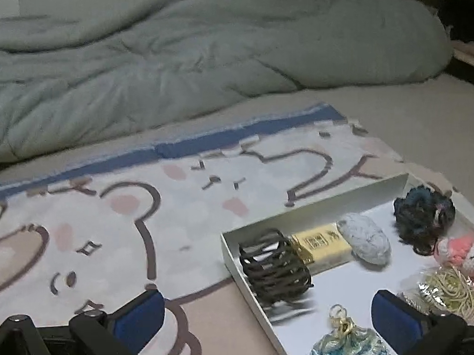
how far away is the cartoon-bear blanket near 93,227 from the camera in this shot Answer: 45.3 centimeters.
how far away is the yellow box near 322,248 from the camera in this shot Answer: 41.7 centimeters.
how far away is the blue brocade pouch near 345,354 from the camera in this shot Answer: 32.2 centimeters.
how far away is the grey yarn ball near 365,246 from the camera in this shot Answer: 41.1 centimeters.
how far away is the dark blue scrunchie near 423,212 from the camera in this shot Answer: 43.2 centimeters.
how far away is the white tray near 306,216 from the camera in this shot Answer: 45.4 centimeters.
